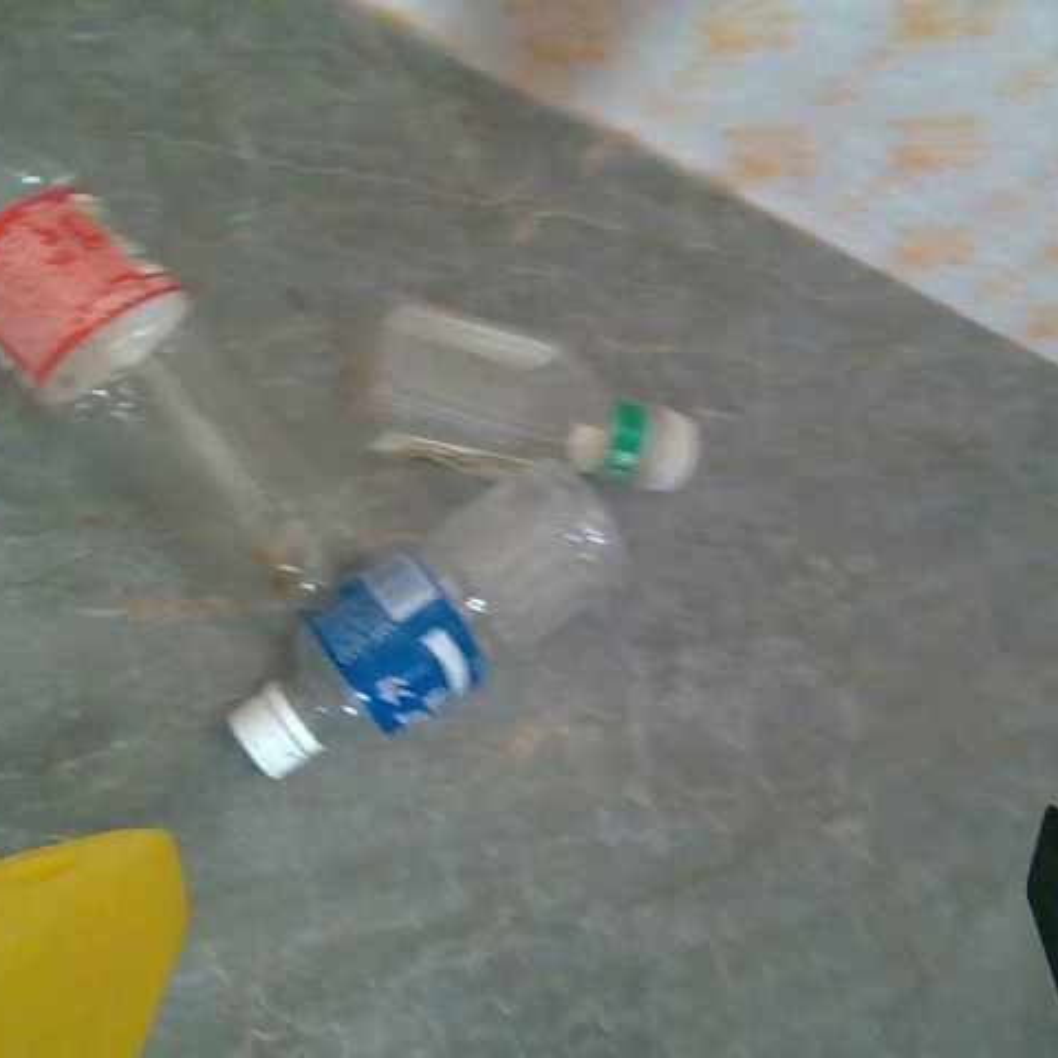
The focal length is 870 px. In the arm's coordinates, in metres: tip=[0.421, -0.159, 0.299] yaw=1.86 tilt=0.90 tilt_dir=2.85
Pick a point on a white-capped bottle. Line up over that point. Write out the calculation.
White-capped bottle: pixel (419, 627)
Going straight down, the gripper lands at: (188, 791)
Offset right in the image ~ 0.063 m
Offset up in the image ~ 0.057 m
Image right, in the arm's axes = (cos(yaw), sin(yaw)) = (cos(1.86), sin(1.86)) = (-0.285, 0.958)
Image up, in the arm's axes = (-sin(yaw), cos(yaw)) = (-0.958, -0.285)
Move = offset right * image right + offset up * image up = 0.063 * (-0.285, 0.958) + 0.057 * (-0.958, -0.285) = (-0.073, 0.044) m
Target = tip + move = (0.421, -0.159) + (-0.073, 0.044) = (0.348, -0.115) m
Length of the move = sqrt((-0.073)**2 + 0.044**2) = 0.085 m
Lined up before the move (within 0.02 m)? 0.085 >= 0.02, so no
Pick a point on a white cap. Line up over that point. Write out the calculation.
White cap: pixel (267, 728)
Going straight down, the gripper lands at: (188, 791)
Offset right in the image ~ 0.020 m
Offset up in the image ~ 0.022 m
Image right, in the arm's axes = (cos(yaw), sin(yaw)) = (cos(1.86), sin(1.86)) = (-0.285, 0.958)
Image up, in the arm's axes = (-sin(yaw), cos(yaw)) = (-0.958, -0.285)
Move = offset right * image right + offset up * image up = 0.020 * (-0.285, 0.958) + 0.022 * (-0.958, -0.285) = (-0.027, 0.013) m
Target = tip + move = (0.421, -0.159) + (-0.027, 0.013) = (0.394, -0.146) m
Length of the move = sqrt((-0.027)**2 + 0.013**2) = 0.030 m
Lined up before the move (within 0.02 m)? 0.030 >= 0.02, so no
